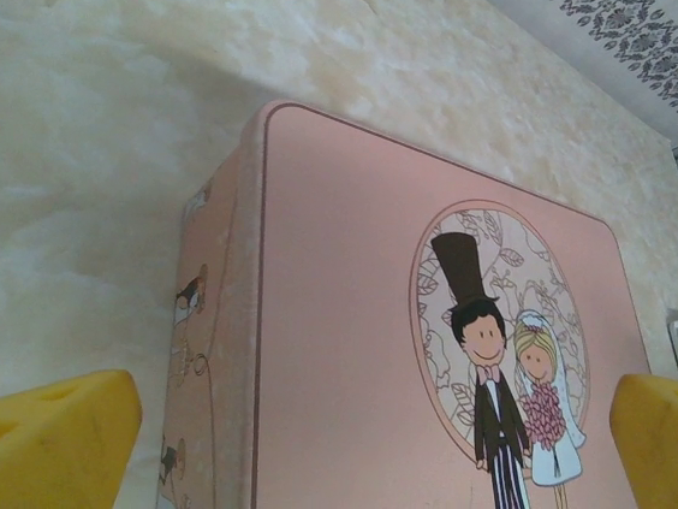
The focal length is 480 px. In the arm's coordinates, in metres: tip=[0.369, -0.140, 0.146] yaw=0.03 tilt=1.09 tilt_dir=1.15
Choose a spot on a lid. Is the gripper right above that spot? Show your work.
Lid: pixel (355, 329)
Where the gripper would land: (264, 413)
Offset right in the picture ≈ 0.029 m
Offset up in the picture ≈ 0.027 m
Picture right, in the arm's axes = (cos(yaw), sin(yaw)) = (cos(0.03), sin(0.03)) = (1.000, 0.030)
Picture up, in the arm's axes = (-sin(yaw), cos(yaw)) = (-0.030, 1.000)
Move = offset right · picture right + offset up · picture up = 0.029 · (1.000, 0.030) + 0.027 · (-0.030, 1.000) = (0.028, 0.028) m
New position = tip + move = (0.369, -0.140) + (0.028, 0.028) = (0.397, -0.112) m
Distance to move = √(0.028² + 0.028²) = 0.040 m
Lined up (within 0.02 m)? 0.040 ≥ 0.02, so no
